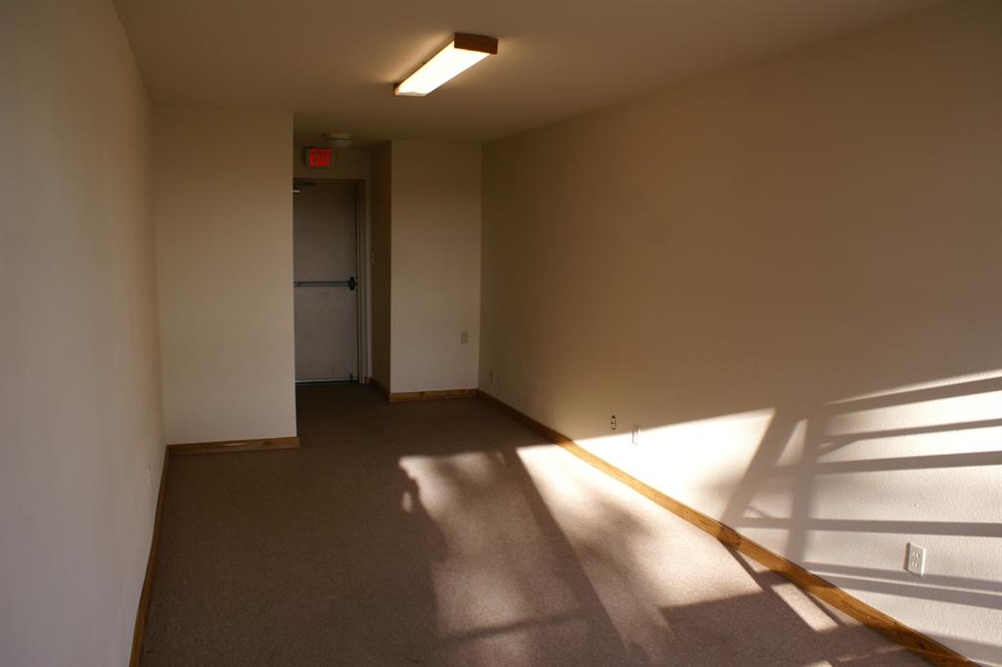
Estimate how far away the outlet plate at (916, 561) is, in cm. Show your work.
Edge pixels: (916, 544), (914, 574)
Real span ≈ 11.7 cm
Apparent span = √((916 - 914)² + (574 - 544)²) = 30 px
Focal length ≈ 750 px
Depth = focal length · real span / apparent span = 750 · 11.7 / 30 = 292.5 cm
